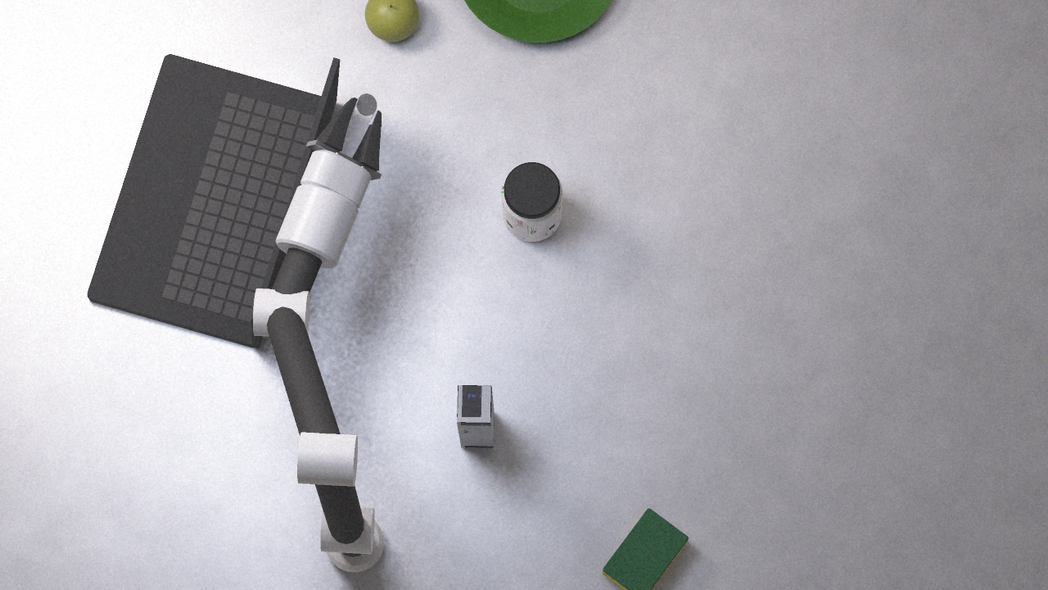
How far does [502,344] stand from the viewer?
348.7 centimetres

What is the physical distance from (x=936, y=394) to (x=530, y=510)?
50.0 centimetres

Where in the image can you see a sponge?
(645, 553)

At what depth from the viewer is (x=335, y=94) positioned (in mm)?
3468

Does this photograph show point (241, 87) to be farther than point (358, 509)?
Yes

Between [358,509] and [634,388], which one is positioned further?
[634,388]

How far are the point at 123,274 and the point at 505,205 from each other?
0.47m

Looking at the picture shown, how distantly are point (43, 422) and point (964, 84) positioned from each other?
1178 mm

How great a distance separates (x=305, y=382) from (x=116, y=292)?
0.51 meters

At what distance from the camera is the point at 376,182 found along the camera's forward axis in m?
3.53

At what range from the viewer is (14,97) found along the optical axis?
3.55 m

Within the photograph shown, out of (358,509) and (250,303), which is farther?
(250,303)

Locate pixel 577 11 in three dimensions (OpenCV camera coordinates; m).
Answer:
(0.065, -0.344, 3.558)

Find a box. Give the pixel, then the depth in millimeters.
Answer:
(476,415), 3285 millimeters

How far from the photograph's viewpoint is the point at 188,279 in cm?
349.2

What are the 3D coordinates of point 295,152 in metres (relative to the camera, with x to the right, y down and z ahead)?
(-0.274, -0.172, 3.523)

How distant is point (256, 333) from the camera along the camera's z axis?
3.18m

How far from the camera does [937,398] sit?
347.1cm

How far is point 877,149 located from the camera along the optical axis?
3533mm
